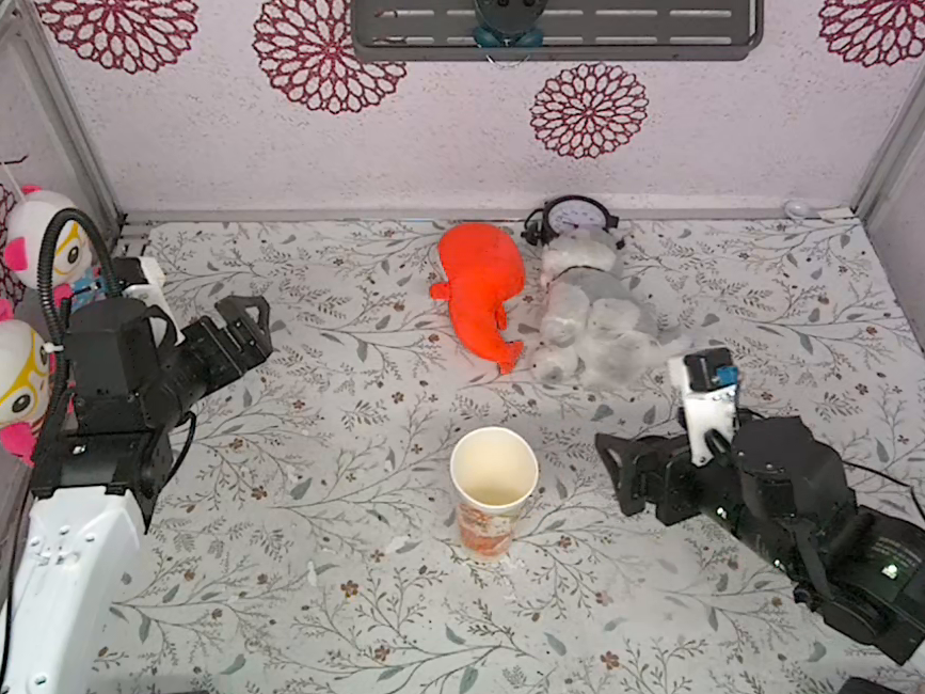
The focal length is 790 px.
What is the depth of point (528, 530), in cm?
92.0
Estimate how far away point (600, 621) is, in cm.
85.5
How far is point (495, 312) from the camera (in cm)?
107.6
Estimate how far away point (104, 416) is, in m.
0.602
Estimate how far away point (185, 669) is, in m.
0.822
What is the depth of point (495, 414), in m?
1.020
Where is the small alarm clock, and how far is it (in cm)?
(560, 214), 121.6 cm
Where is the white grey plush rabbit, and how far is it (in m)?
(593, 330), 0.966 m
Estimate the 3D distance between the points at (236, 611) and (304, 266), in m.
0.498
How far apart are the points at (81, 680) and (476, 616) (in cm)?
47.9
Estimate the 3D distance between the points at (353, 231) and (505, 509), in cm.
58.6
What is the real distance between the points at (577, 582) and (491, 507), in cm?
19.4
